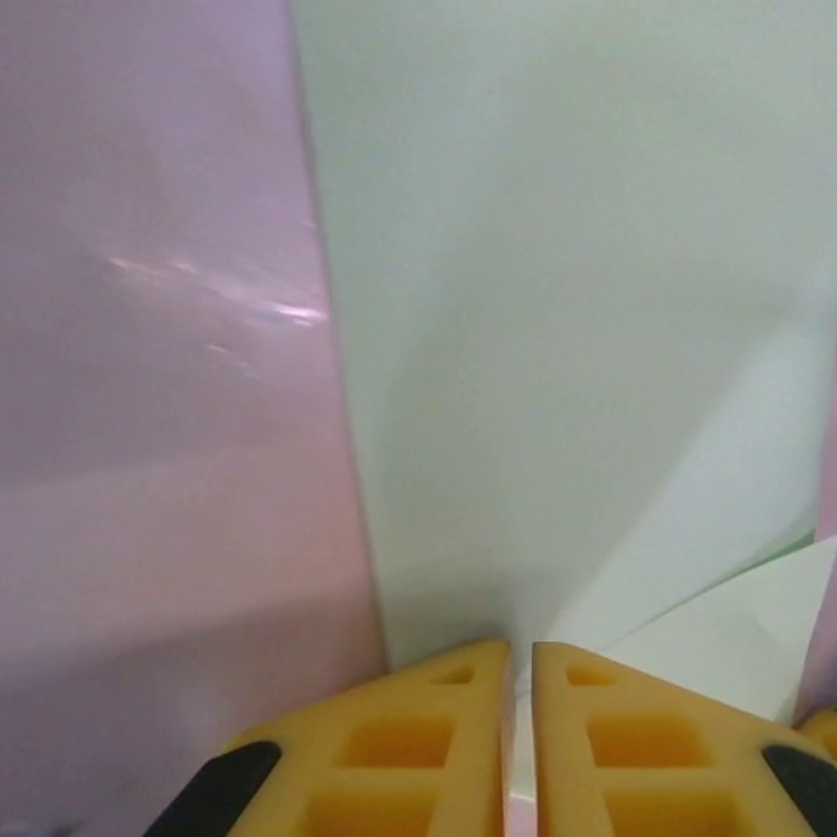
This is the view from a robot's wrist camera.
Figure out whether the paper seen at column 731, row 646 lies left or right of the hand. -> right
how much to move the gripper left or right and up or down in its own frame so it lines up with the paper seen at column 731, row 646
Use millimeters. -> 43 right / 28 down
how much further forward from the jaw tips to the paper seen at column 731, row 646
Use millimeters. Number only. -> 35
